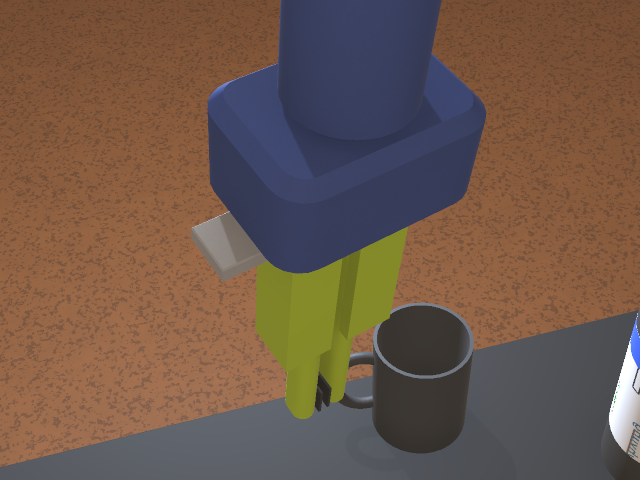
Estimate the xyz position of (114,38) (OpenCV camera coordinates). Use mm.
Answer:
(-512, -502, 2478)

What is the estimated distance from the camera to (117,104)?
7.449 ft

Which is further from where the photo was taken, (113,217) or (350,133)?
(113,217)

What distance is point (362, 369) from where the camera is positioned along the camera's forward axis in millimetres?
1688

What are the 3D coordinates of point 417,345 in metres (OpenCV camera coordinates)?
(0.084, 0.091, 0.859)

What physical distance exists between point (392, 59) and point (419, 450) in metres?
0.625

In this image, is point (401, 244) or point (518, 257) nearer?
point (401, 244)

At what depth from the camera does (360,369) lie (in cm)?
168.8

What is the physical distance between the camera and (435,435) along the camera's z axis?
82.1 centimetres

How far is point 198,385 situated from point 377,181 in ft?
4.707

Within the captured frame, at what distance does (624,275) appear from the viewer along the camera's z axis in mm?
1835

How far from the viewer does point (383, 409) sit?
821mm

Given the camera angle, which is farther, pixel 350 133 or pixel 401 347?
pixel 401 347

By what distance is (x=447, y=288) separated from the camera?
5.976 feet

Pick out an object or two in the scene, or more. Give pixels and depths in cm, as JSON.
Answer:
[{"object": "mug", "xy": [412, 398], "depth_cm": 78.7}]

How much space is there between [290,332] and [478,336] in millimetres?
1426

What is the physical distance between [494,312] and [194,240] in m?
1.514

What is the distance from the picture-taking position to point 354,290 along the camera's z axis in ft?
1.151
